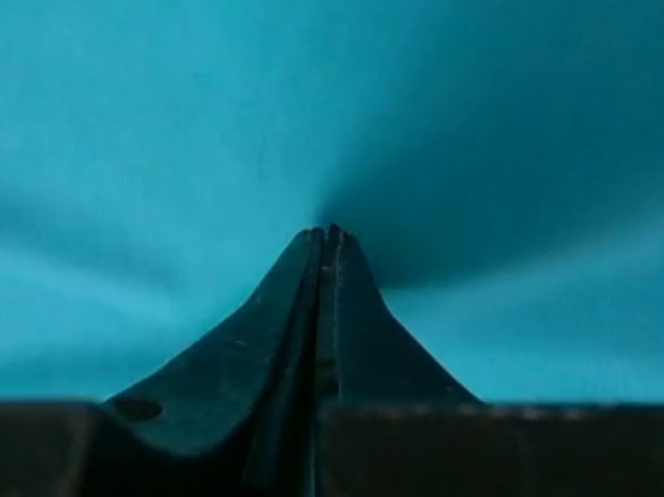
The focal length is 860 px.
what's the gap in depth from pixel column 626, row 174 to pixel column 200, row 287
3.2 cm
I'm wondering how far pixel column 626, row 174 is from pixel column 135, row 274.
9.6 cm
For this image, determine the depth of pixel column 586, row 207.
14.8 cm
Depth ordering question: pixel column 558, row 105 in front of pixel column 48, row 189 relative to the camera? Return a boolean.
true
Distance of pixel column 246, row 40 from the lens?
13.3 cm
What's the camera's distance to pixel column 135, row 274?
17.5 cm
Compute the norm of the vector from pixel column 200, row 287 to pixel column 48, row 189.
3.5 cm
